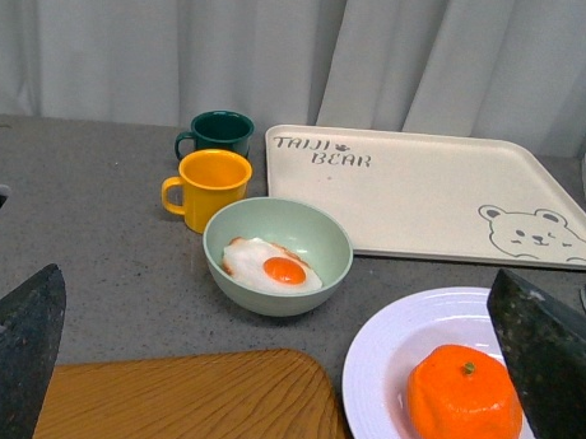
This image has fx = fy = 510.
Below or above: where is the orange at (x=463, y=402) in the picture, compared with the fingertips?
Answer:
Below.
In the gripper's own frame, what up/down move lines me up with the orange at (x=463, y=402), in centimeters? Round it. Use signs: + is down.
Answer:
22
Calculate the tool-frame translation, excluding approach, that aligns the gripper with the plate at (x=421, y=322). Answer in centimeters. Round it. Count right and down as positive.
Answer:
(15, 24)
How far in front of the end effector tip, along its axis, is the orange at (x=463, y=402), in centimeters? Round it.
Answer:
14
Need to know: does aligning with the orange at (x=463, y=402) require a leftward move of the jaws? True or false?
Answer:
False.
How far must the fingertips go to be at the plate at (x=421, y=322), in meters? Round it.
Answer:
0.37
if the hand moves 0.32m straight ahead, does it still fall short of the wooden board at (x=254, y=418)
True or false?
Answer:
False.
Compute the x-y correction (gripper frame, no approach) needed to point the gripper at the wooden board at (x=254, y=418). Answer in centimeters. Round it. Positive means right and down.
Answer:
(1, 26)
